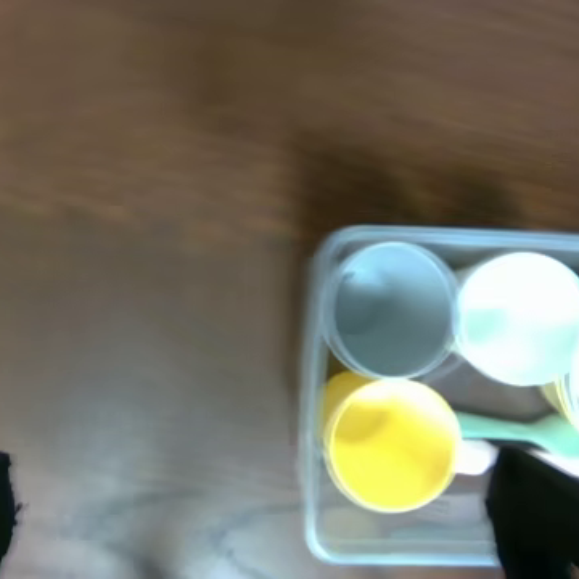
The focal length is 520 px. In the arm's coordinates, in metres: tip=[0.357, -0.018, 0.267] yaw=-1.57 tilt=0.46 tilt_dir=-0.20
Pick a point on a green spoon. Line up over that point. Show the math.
Green spoon: at (549, 433)
Spot straight below the gripper: (201, 333)
Offset right in the image ≈ 0.259 m
Offset up in the image ≈ -0.073 m
Image right, in the arm's axes = (cos(yaw), sin(yaw)) = (cos(-1.57), sin(-1.57)) = (0.001, -1.000)
Image up, in the arm's axes = (-sin(yaw), cos(yaw)) = (1.000, 0.001)
Move = offset right × image right + offset up × image up = 0.259 × (0.001, -1.000) + (-0.073) × (1.000, 0.001) = (-0.073, -0.259) m
Target = tip + move = (0.357, -0.018) + (-0.073, -0.259) = (0.284, -0.277) m
Length of the move = √((-0.073)² + (-0.259)²) = 0.269 m
Lined up before moving (within 0.02 m)? 0.269 ≥ 0.02, so no
